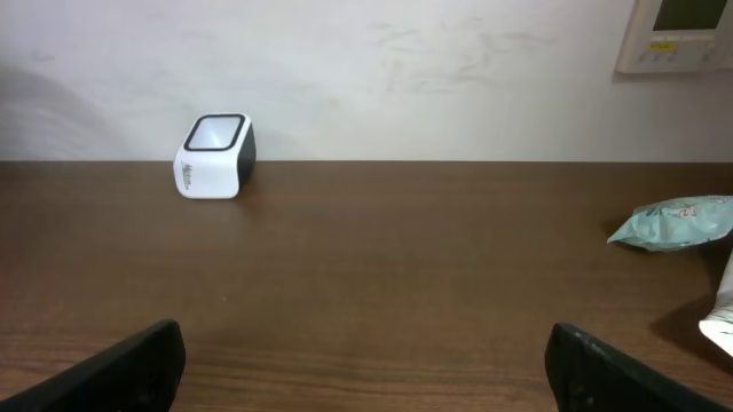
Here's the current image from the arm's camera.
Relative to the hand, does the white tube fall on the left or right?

I'd say right.

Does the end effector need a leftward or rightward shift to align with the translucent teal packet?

Right, as far as I can tell.

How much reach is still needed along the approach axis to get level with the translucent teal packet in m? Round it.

Around 0.26 meters forward.

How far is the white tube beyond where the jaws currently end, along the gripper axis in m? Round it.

Around 0.14 meters to go.

